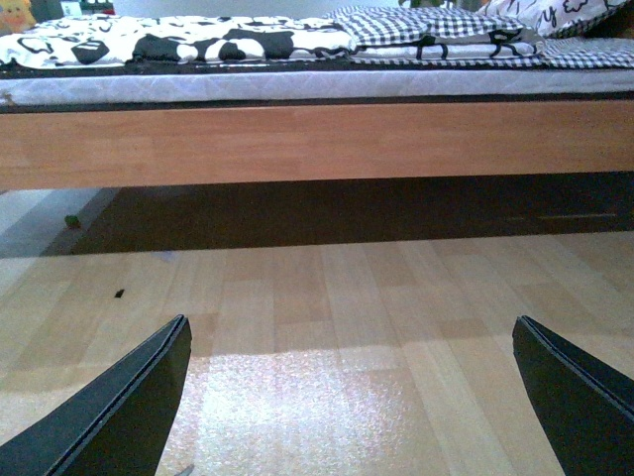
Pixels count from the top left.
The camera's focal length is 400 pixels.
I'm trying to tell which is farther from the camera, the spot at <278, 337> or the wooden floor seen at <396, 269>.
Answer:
wooden floor seen at <396, 269>
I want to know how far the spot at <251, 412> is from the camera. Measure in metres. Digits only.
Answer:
0.70
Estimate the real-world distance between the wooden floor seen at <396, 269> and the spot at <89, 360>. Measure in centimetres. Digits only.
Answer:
76
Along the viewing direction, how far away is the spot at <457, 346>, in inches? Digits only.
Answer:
33
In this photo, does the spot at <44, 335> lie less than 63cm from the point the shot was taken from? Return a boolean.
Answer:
false
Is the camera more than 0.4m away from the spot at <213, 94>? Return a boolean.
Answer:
true
